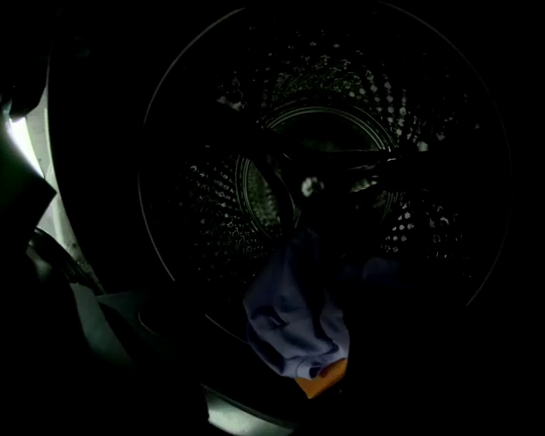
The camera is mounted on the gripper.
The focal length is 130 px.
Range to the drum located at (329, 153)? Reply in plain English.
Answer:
About 33.0 cm.
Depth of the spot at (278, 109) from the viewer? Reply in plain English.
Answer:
It's about 32.6 cm away.
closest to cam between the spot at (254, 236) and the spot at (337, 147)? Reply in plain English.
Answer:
The spot at (337, 147) is closest.
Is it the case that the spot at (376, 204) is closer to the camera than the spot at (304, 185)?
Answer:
yes
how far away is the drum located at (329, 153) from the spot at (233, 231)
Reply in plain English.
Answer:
My estimate is 37.2 cm.
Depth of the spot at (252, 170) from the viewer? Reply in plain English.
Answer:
The camera is 44.7 cm from the spot at (252, 170).
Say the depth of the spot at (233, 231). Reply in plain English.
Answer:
Maybe 42.1 cm.
